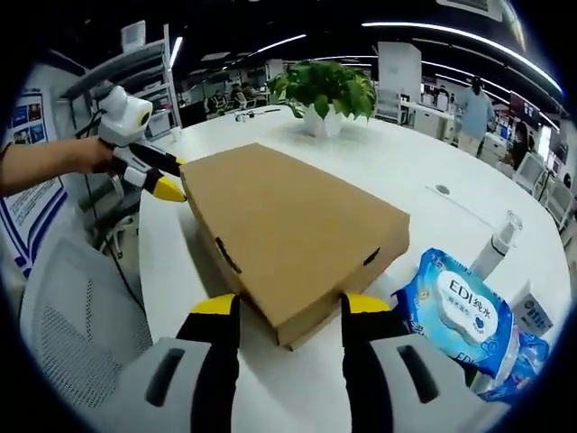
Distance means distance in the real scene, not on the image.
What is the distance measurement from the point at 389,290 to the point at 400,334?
15.5cm

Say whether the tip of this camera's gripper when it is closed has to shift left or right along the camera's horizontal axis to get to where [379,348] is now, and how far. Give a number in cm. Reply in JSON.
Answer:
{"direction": "right", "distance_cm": 2.2}

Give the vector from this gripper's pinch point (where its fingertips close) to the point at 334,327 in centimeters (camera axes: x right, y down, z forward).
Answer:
(3.5, 6.2, 4.0)

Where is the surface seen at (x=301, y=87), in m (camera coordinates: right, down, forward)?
(0.038, -0.397, 0.503)

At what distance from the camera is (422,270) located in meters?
0.16

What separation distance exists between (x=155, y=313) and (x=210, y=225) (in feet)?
0.55

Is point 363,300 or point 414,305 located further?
point 414,305

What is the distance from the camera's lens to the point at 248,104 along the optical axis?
4.79 meters

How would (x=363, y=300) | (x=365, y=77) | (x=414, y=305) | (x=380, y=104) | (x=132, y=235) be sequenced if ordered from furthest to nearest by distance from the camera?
1. (x=380, y=104)
2. (x=132, y=235)
3. (x=365, y=77)
4. (x=414, y=305)
5. (x=363, y=300)

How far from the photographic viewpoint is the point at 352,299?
0.09 meters

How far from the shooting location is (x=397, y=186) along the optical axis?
14.27 inches

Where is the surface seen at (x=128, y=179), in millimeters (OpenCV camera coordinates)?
(-204, -43, 174)

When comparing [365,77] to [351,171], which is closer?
[351,171]

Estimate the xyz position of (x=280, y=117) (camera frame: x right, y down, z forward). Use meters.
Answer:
(-0.050, -0.557, 1.009)

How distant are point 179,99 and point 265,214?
6501 mm

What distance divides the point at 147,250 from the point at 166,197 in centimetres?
13.8

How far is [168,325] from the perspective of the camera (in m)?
0.17

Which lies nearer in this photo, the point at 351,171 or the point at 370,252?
the point at 370,252

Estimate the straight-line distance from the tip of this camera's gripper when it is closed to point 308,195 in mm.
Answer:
87

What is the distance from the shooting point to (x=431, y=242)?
23.6 centimetres

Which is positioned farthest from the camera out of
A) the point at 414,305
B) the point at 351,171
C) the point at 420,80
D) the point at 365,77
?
the point at 420,80

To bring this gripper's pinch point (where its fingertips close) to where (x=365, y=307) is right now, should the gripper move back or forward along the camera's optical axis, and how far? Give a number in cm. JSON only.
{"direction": "back", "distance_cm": 4.2}

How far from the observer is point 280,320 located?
0.09 m

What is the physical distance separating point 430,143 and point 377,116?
2.59 meters

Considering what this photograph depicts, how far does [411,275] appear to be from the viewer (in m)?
0.20

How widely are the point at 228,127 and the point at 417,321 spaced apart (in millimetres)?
1111

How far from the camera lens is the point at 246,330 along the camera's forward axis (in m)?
0.17
